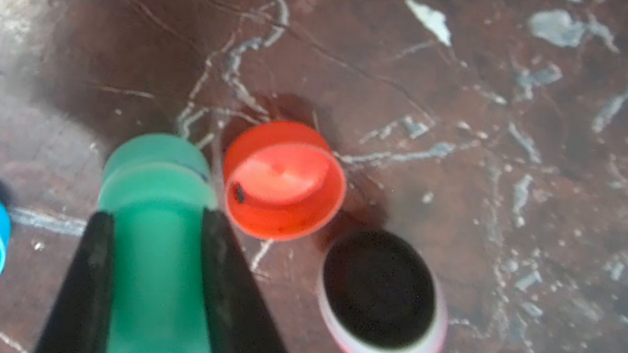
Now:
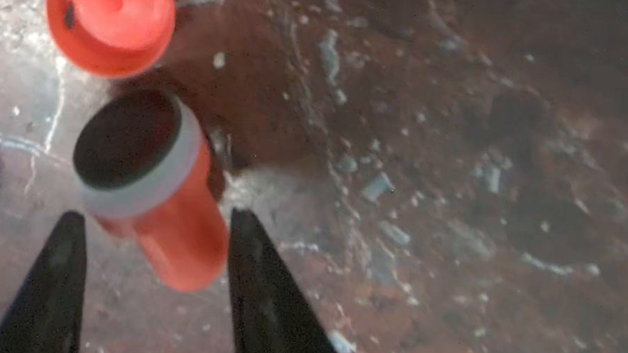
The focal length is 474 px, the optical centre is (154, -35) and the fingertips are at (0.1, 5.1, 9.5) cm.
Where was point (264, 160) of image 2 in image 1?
[443, 266]
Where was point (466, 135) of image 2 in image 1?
[607, 244]
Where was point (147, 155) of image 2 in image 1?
[417, 316]
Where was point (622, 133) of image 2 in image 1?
out of view
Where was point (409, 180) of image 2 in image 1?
[554, 275]
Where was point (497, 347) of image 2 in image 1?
out of view
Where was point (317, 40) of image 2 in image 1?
[514, 182]
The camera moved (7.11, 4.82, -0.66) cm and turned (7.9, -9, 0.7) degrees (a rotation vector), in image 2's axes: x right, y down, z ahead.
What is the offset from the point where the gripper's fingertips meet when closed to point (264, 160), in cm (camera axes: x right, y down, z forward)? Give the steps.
Match in image 1: (443, 266)
Lens distortion: small
Corrected for the turn = (443, 266) rotated by (-7.9, 9, -0.7) degrees = (606, 412)
Shift in x = 606 - 264 = 342 px
Pixels from centre = 606 - 154 = 452 px
Depth = (focal length * move right - pixels from centre * move ahead) / shift = (474 * 7.11 - 452 * (-0.66)) / 342 = (3370.14 - (-298.32)) / 342 = 3668.46 / 342 = 10.7 cm
Right of the camera: about 2.5 cm
Down from the camera: about 4.1 cm
From the fingertips = (right, down, depth) - fingertips = (2.5, 4.1, 10.7) - (0.1, 5.1, 9.5) = (2.4, -1.0, 1.2) cm
Between the fingers? no
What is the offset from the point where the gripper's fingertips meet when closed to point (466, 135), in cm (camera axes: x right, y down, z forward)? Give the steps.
Match in image 1: (607, 244)
Lens distortion: small
Corrected for the turn = (607, 244) rotated by (-7.9, 9, -0.7) degrees = (851, 406)
Shift in x = 851 - 466 = 385 px
Pixels from centre = 851 - 154 = 697 px
Depth = (focal length * move right - pixels from centre * move ahead) / shift = (474 * 7.11 - 697 * (-0.66)) / 385 = (3370.14 - (-460.02)) / 385 = 3830.16 / 385 = 9.9 cm
Right of the camera: about 6.6 cm
Down from the camera: about 3.3 cm
From the fingertips = (right, down, depth) - fingertips = (6.6, 3.3, 9.9) - (0.1, 5.1, 9.5) = (6.5, -1.8, 0.4) cm
Between the fingers? no
